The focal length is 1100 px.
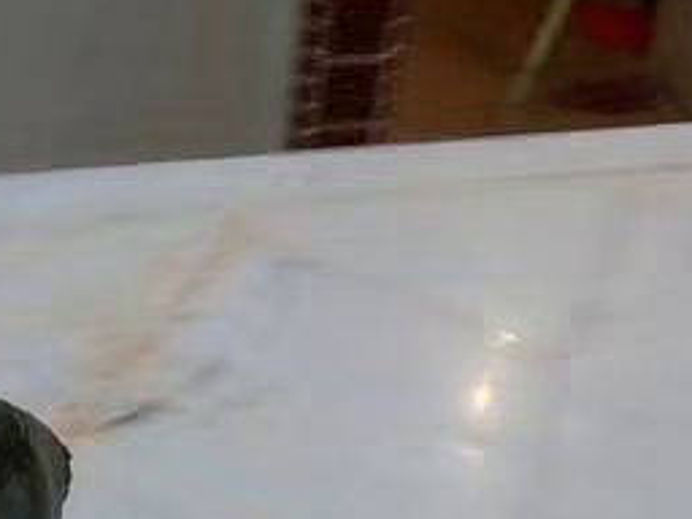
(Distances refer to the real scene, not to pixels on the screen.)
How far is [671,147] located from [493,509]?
0.724 feet

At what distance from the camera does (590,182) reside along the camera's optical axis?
403mm

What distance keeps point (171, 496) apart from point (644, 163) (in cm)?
24.6

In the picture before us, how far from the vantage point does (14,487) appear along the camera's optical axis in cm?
8.8

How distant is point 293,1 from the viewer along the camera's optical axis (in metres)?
0.787

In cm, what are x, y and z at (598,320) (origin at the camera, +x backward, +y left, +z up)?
(-33.4, -7.6, -1.9)

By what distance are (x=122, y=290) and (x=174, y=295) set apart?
0.048 ft

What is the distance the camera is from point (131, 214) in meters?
0.342

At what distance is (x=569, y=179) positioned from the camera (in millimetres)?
403

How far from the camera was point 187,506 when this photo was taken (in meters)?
0.247

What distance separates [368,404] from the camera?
0.286m

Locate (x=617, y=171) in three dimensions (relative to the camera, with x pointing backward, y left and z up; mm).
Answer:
(-412, -99, 31)

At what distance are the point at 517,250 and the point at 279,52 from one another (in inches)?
18.91

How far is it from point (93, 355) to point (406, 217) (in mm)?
123

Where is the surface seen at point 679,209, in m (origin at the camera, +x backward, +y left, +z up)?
(-0.397, -0.118, 0.017)

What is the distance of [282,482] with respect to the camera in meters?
0.258

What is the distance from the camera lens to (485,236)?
1.191 feet
